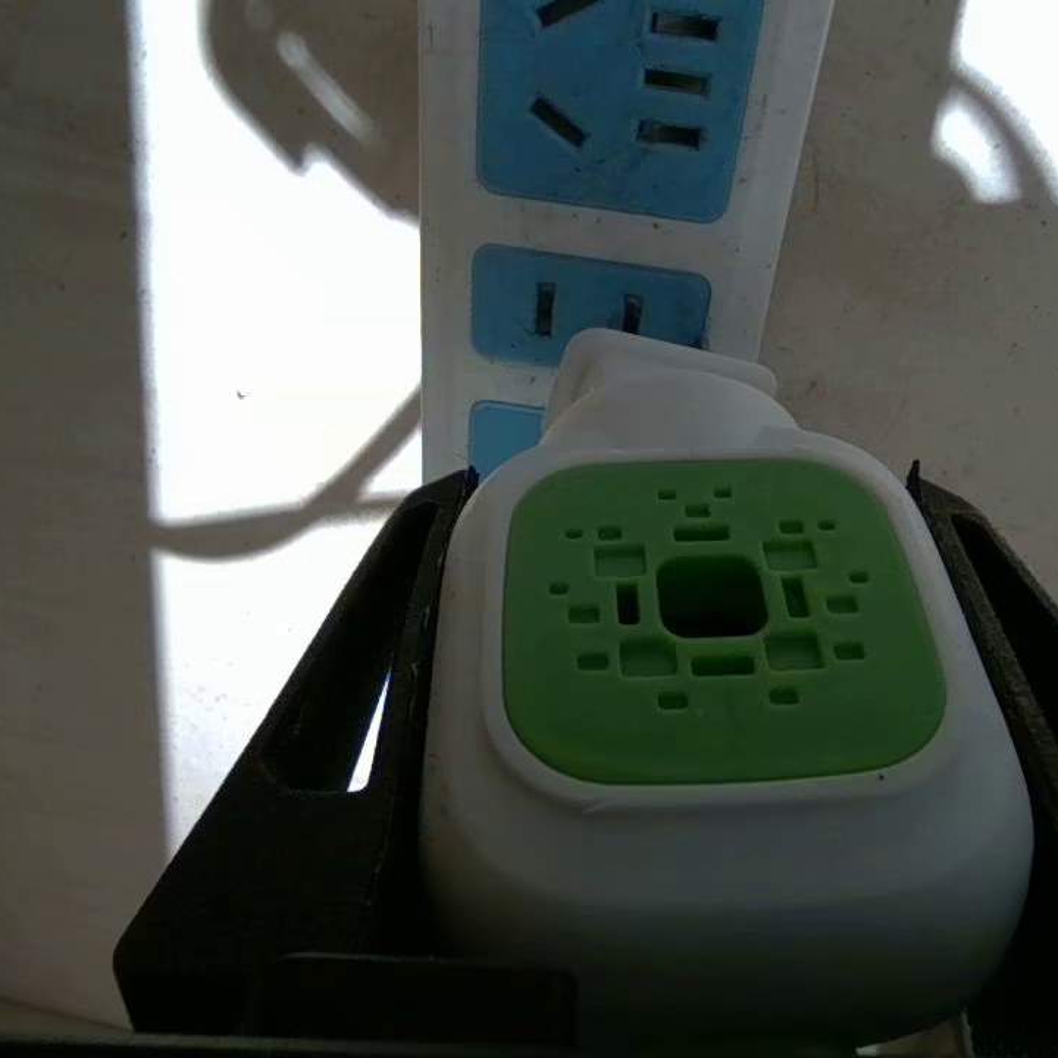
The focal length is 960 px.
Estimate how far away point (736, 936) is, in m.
0.067
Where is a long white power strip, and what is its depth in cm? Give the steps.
Location: (607, 193)
Opposite edges: (422, 239), (782, 239)
Apparent size = 782 − 422 = 360 px
True size ≈ 5.5 cm
Distance = focal length × true size ÷ apparent size = 960 × 5.5 ÷ 360 = 14.7 cm
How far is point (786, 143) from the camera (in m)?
0.135
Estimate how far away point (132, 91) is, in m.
0.174
